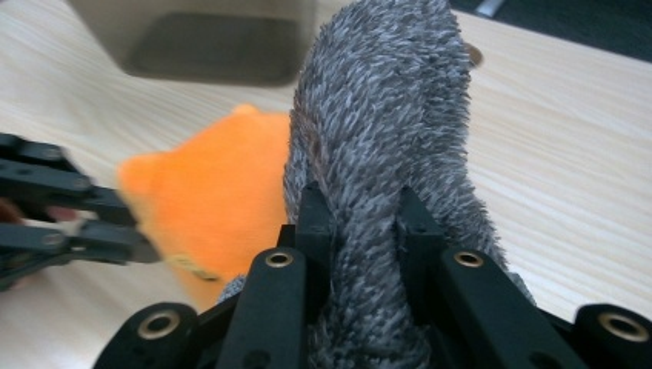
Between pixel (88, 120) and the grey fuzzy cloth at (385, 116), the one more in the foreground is the grey fuzzy cloth at (385, 116).
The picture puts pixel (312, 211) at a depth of 84 millimetres.
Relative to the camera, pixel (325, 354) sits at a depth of 76 millimetres.
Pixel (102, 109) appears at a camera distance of 318 millimetres.
